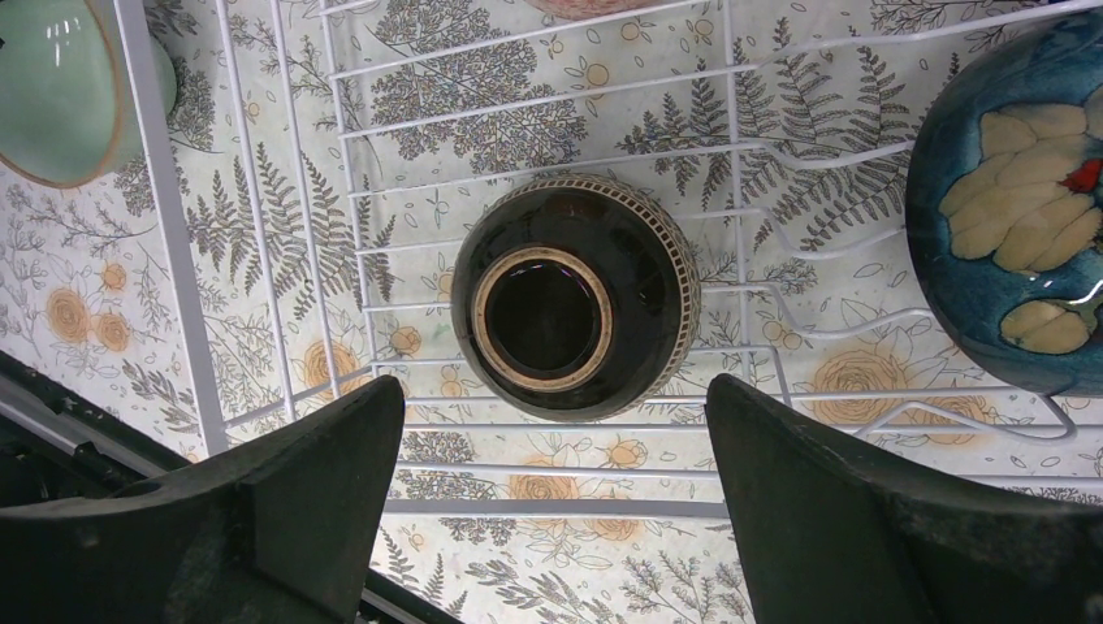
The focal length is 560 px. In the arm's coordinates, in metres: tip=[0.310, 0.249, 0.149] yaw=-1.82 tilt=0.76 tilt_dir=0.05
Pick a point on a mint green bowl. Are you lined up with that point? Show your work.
Mint green bowl: pixel (70, 135)
Spot straight below the gripper: (597, 345)
Gap right in the picture ≈ -0.298 m
Gap up in the picture ≈ 0.094 m
Picture right, in the arm's axes = (cos(yaw), sin(yaw)) = (cos(-1.82), sin(-1.82)) = (-0.247, -0.969)
Picture up, in the arm's axes = (-sin(yaw), cos(yaw)) = (0.969, -0.247)
Move = gap right × picture right + gap up × picture up = -0.298 × (-0.247, -0.969) + 0.094 × (0.969, -0.247) = (0.165, 0.266) m
New position = tip + move = (0.310, 0.249) + (0.165, 0.266) = (0.475, 0.515) m
Distance to move = √(0.165² + 0.266²) = 0.313 m
Lined up (within 0.02 m)? 0.313 ≥ 0.02, so no
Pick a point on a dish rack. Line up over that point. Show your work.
Dish rack: pixel (1039, 434)
Spot straight below the gripper: (597, 345)
Gap right in the picture ≈ 0.183 m
Gap up in the picture ≈ -0.049 m
Picture right, in the arm's axes = (cos(yaw), sin(yaw)) = (cos(-1.82), sin(-1.82)) = (-0.247, -0.969)
Picture up, in the arm's axes = (-sin(yaw), cos(yaw)) = (0.969, -0.247)
Move = gap right × picture right + gap up × picture up = 0.183 × (-0.247, -0.969) + (-0.049) × (0.969, -0.247) = (-0.093, -0.165) m
New position = tip + move = (0.310, 0.249) + (-0.093, -0.165) = (0.217, 0.084) m
Distance to move = √((-0.093)² + (-0.165)²) = 0.189 m
Lined up to begin with (within 0.02 m)? 0.189 ≥ 0.02, so no
